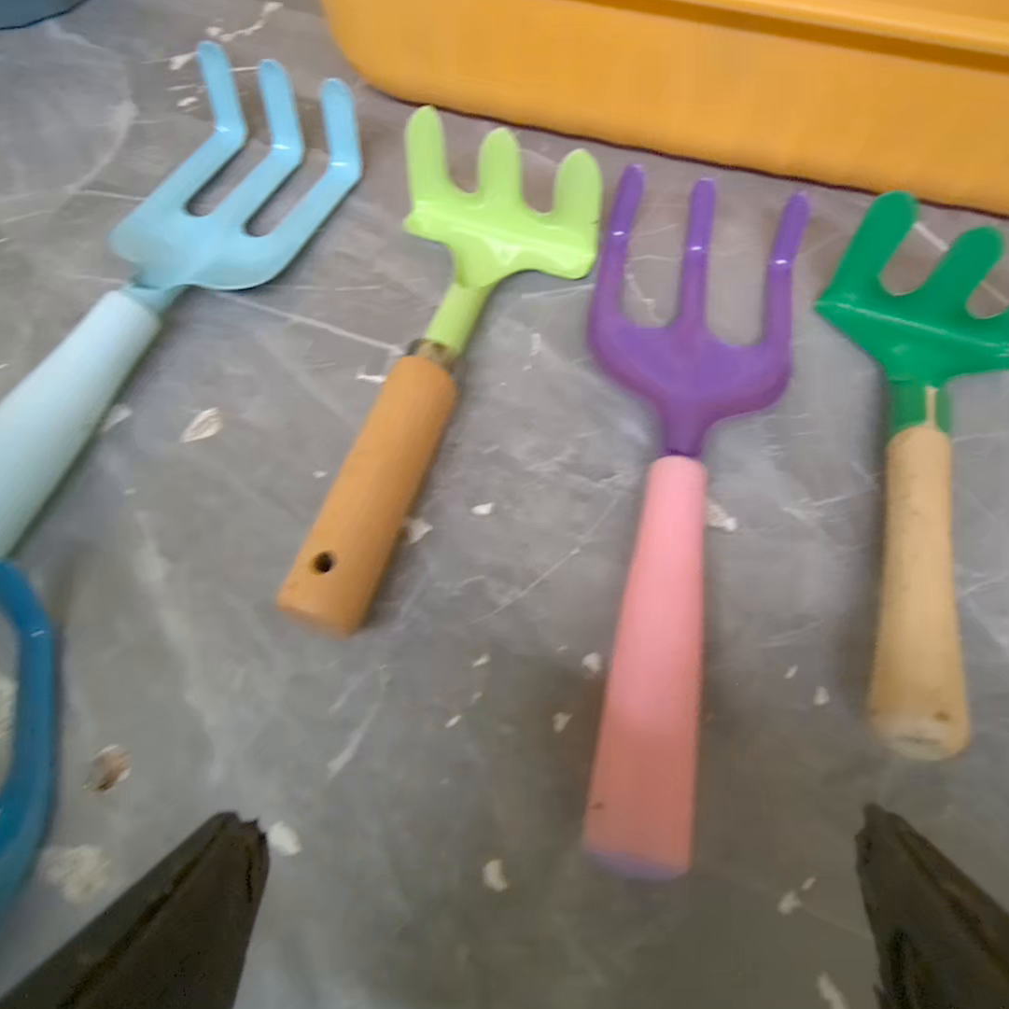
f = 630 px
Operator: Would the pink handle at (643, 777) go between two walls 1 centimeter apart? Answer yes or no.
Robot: No
